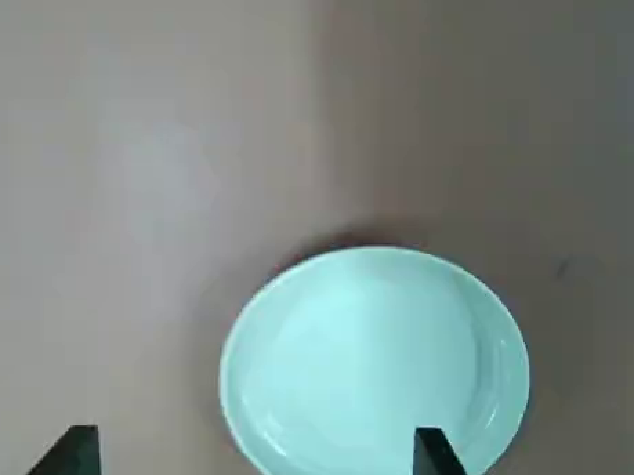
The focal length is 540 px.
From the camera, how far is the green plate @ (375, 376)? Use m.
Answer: The estimated depth of the green plate @ (375, 376) from the camera is 0.354 metres.
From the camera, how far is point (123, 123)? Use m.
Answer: The estimated depth of point (123, 123) from the camera is 0.308 metres.
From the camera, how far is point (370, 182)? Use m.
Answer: The estimated depth of point (370, 182) from the camera is 0.317 metres.
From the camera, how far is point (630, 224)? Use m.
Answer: The estimated depth of point (630, 224) from the camera is 0.322 metres.
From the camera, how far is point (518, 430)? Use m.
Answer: The estimated depth of point (518, 430) from the camera is 0.369 metres.
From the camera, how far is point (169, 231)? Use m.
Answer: The estimated depth of point (169, 231) from the camera is 0.327 metres.
